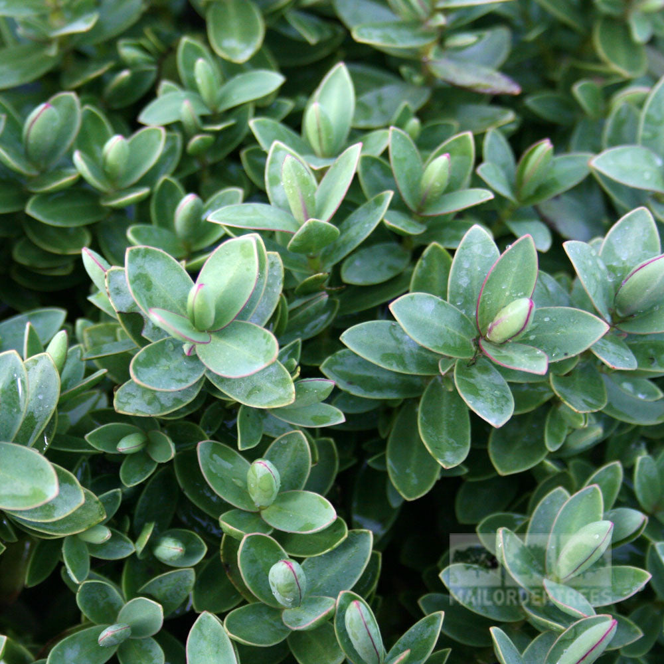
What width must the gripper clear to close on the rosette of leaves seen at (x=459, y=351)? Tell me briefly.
About 1.9 inches, judging by the image.
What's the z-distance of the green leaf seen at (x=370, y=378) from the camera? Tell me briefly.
Somewhere near 9.3 inches.
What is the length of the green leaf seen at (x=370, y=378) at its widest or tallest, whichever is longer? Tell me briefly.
Around 0.9 inches long.
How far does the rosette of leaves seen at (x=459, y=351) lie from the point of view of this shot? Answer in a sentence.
Its depth is about 8.6 inches.
